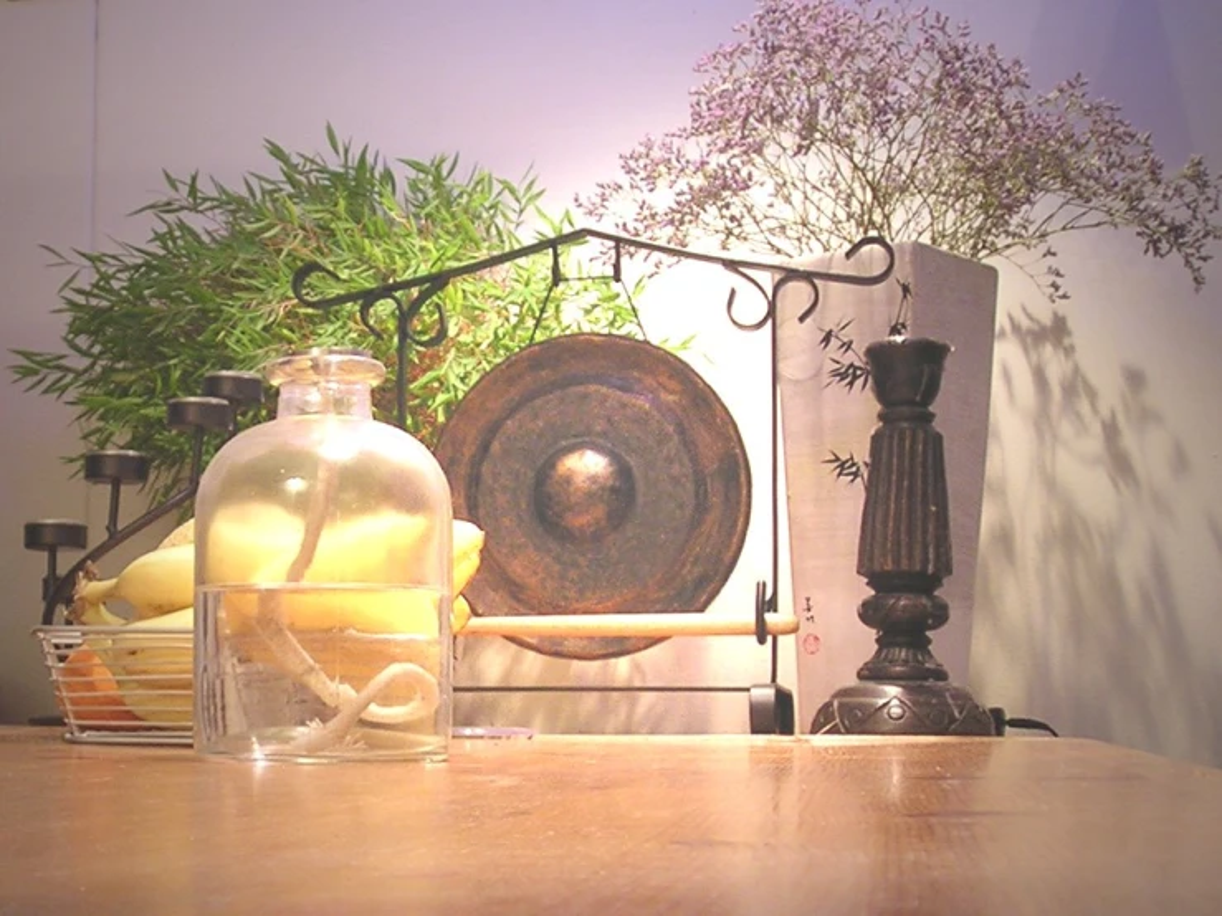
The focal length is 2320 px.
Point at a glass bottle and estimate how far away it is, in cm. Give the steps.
Position in the image: (324, 577)
Opposite edges: (321, 756), (324, 349)
Size in pixels = √((324 - 321)² + (756 - 349)²) = 407 px
Actual size ≈ 24.2 cm
Depth = focal length · actual size / size in pixels = 2320 · 24.2 / 407 = 137.9 cm
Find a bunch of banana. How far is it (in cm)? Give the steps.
Position in the image: (260, 566)
Opposite edges: (68, 619), (482, 546)
Size in pixels = √((482 - 68)² + (619 - 546)²) = 420 px
Actual size ≈ 25.3 cm
Depth = focal length · actual size / size in pixels = 2320 · 25.3 / 420 = 139.8 cm
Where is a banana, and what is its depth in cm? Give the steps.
Position in the image: (339, 566)
Opposite edges: (204, 576), (478, 566)
Size in pixels = √((478 - 204)² + (576 - 566)²) = 274 px
Actual size ≈ 16.4 cm
Depth = focal length · actual size / size in pixels = 2320 · 16.4 / 274 = 138.9 cm
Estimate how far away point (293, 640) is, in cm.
135.0
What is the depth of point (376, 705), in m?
1.358
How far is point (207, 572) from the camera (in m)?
1.396
